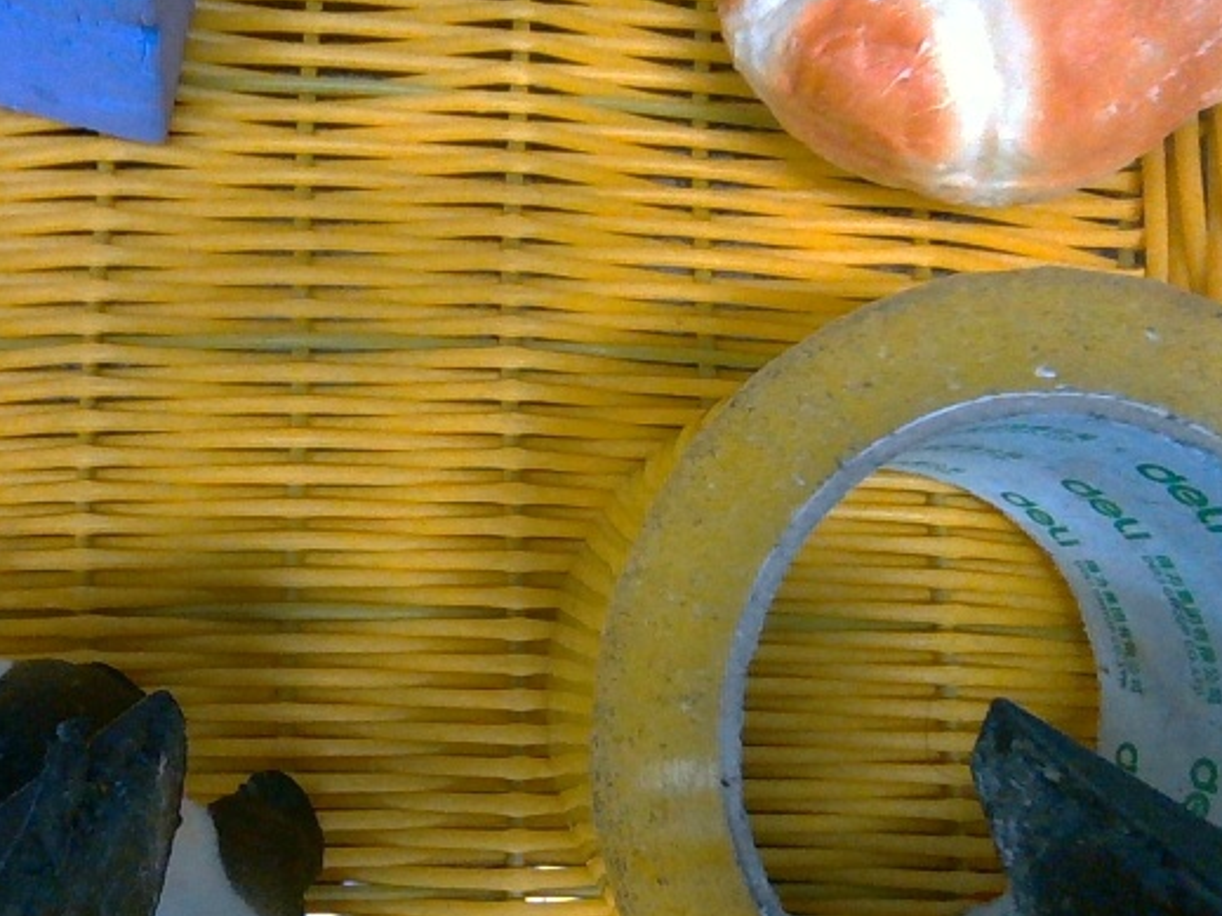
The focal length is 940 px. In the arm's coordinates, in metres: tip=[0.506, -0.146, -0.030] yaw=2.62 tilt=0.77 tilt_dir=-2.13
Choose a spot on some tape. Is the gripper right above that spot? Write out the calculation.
Tape: pixel (1063, 394)
Going straight down, the gripper lands at: (576, 732)
Gap right in the picture ≈ 0.056 m
Gap up in the picture ≈ 0.039 m
Picture right, in the arm's axes = (cos(yaw), sin(yaw)) = (cos(2.62), sin(2.62)) = (-0.867, 0.498)
Picture up, in the arm's axes = (-sin(yaw), cos(yaw)) = (-0.498, -0.867)
Move = gap right · picture right + gap up · picture up = 0.056 · (-0.867, 0.498) + 0.039 · (-0.498, -0.867) = (-0.068, -0.006) m
Goal = tip + move = (0.506, -0.146) + (-0.068, -0.006) = (0.438, -0.152) m
Length of the move = √((-0.068)² + (-0.006)²) = 0.068 m
Lined up (within 0.02 m)? 0.068 ≥ 0.02, so no
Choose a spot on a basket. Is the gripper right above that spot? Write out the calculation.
Basket: pixel (279, 410)
Going straight down, the gripper lands at: (576, 732)
Gap right in the picture ≈ -0.042 m
Gap up in the picture ≈ 0.052 m
Picture right, in the arm's axes = (cos(yaw), sin(yaw)) = (cos(2.62), sin(2.62)) = (-0.867, 0.498)
Picture up, in the arm's axes = (-sin(yaw), cos(yaw)) = (-0.498, -0.867)
Move = gap right · picture right + gap up · picture up = -0.042 · (-0.867, 0.498) + 0.052 · (-0.498, -0.867) = (0.011, -0.066) m
Goal = tip + move = (0.506, -0.146) + (0.011, -0.066) = (0.517, -0.212) m
Length of the move = √(0.011² + (-0.066)²) = 0.067 m
Lined up (within 0.02 m)? 0.067 ≥ 0.02, so no
